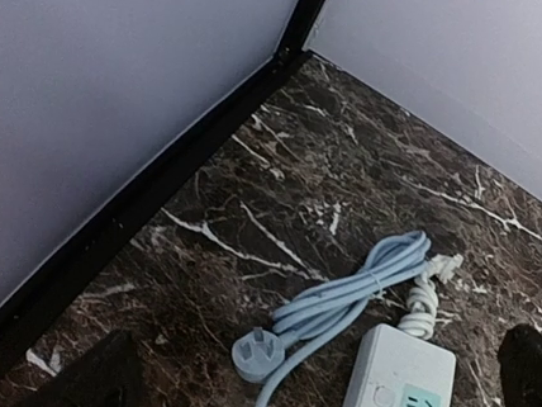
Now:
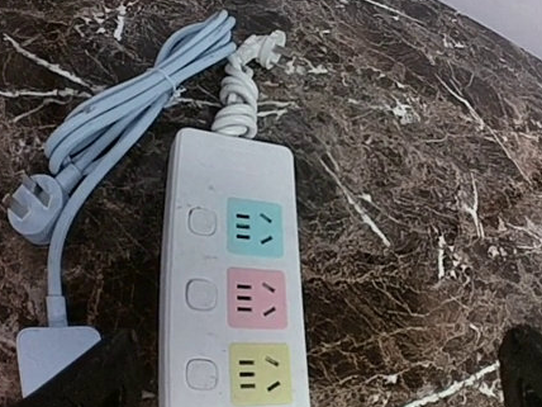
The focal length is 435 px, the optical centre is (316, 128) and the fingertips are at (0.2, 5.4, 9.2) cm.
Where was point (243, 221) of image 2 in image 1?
[412, 403]
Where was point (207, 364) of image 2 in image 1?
out of view
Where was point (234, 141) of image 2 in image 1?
[417, 341]
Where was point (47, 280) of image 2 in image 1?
out of view
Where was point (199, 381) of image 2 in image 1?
out of view
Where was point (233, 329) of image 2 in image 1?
out of view
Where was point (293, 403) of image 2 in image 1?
out of view
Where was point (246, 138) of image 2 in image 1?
[424, 340]
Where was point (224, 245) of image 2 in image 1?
out of view
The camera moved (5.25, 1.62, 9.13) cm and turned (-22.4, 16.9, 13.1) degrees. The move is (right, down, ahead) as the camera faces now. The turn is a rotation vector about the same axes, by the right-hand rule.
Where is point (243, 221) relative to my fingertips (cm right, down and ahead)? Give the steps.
Same point in image 1: (412, 403)
Lens distortion: too large to triangulate
Estimated depth ~ 24.4 cm
Right of the camera = (x - centre x) * depth / focal length = (243 - 316) * 24.4 / 435 = -4.1 cm
Down from the camera = (y - centre y) * depth / focal length = (221 - 128) * 24.4 / 435 = 5.2 cm
Offset = (right, down, depth) - fingertips = (-4.1, 5.2, 24.4) - (0.2, 5.4, 9.2) = (-4.3, -0.2, 15.2) cm
Would closing now pinch that exact spot? no
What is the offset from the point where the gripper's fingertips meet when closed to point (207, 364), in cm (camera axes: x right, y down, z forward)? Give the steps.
Same point in image 1: out of view, so can't triangulate
Estimated depth ~ 19.1 cm
Right of the camera ~ -5.4 cm
Down from the camera ~ 11.8 cm
Offset = (right, down, depth) - fingertips = (-5.4, 11.8, 19.1) - (0.2, 5.4, 9.2) = (-5.6, 6.4, 9.9) cm
Would closing now pinch that exact spot? no
